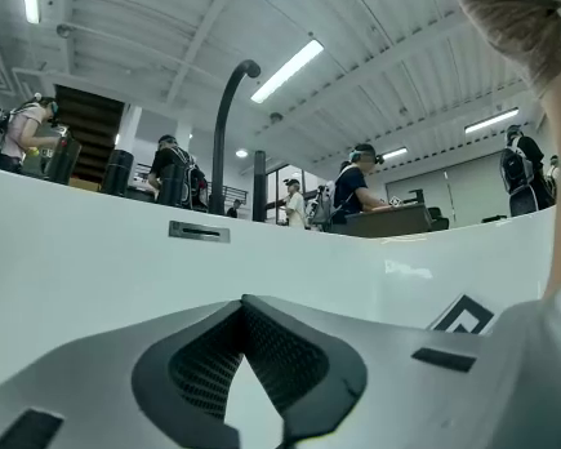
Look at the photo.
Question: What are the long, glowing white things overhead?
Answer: Ceiling strip lights

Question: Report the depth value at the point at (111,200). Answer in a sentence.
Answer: In camera coordinates, the point at (111,200) has a depth of 21.4 cm.

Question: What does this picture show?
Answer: It shows a gripper's low, wide-angle view over a white rim into a large room where several people with backpacks are standing.

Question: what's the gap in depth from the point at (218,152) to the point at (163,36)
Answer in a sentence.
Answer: With the point at (218,152) set to zero depth, the point at (163,36) sits at 100.5 cm.

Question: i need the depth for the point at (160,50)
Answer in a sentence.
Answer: Looking through the camera, the point at (160,50) is about 158.1 cm away.

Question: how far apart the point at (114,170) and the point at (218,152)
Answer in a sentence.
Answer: The distance from the point at (114,170) to the point at (218,152) is 22.0 cm.

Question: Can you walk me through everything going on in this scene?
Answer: The view looks up from inside a smooth white basin-like space, with a dark two-part gripper at the bottom and part of a black-and-white marker on the right. Beyond the rim, several people, many wearing backpacks and headgear, stand around a large room. Overhead is a pale ceiling with beams and bright strip lights.

